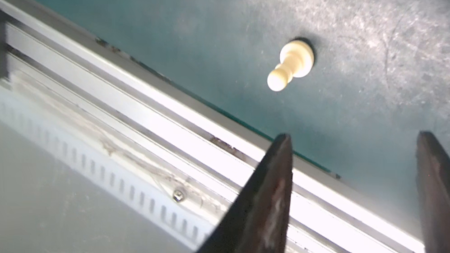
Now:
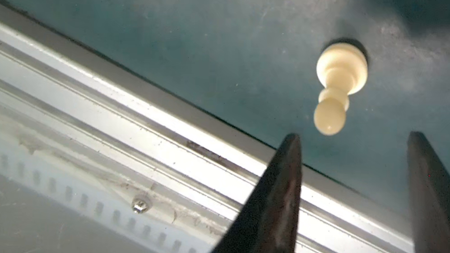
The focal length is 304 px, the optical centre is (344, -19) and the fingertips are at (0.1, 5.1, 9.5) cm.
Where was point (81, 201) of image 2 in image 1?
[140, 199]
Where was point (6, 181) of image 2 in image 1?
[91, 185]
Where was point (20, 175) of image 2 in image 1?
[101, 178]
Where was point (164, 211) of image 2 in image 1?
[195, 200]
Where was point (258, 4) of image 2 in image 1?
[243, 20]
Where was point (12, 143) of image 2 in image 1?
[98, 148]
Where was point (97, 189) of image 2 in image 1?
[150, 185]
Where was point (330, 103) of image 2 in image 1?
[280, 73]
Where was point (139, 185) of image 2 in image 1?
[178, 177]
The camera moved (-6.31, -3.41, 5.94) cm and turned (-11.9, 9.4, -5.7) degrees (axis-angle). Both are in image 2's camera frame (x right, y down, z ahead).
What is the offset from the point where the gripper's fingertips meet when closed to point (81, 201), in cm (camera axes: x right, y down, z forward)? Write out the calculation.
In image 1: (140, 199)
Lens distortion: small
With the camera's turn undone = (140, 199) rotated by (11.9, -9.4, 5.7) degrees = (70, 113)
Shift in y = 113 − 201 = -88 px
Pixels from centre = 113 − (-19) = 132 px
Depth = (focal length × move down − pixels from centre × move ahead) / shift = (304 × (-3.41) − 132 × 5.94) / (-88) = (-1036.64 − 784.08) / (-88) = -1820.72 / (-88) = 20.7 cm
Right of the camera ≈ -18.0 cm
Down from the camera ≈ 14.0 cm
Offset = (right, down, depth) − fingertips = (-18.0, 14.0, 20.7) − (0.1, 5.1, 9.5) = (-18.1, 8.9, 11.2) cm
Between the fingers? no
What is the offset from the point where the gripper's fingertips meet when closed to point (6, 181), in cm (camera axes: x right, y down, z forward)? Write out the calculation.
In image 1: (91, 185)
Lens distortion: small
With the camera's turn undone = (91, 185) rotated by (11.9, -9.4, 5.7) degrees = (11, 100)
Shift in y = 100 − 181 = -81 px
Pixels from centre = 100 − (-19) = 119 px
Depth = (focal length × move down − pixels from centre × move ahead) / shift = (304 × (-3.41) − 119 × 5.94) / (-81) = (-1036.64 − 706.86) / (-81) = -1743.5 / (-81) = 21.5 cm
Right of the camera ≈ -24.0 cm
Down from the camera ≈ 13.2 cm
Offset = (right, down, depth) − fingertips = (-24.0, 13.2, 21.5) − (0.1, 5.1, 9.5) = (-24.1, 8.1, 12.0) cm
Between the fingers? no
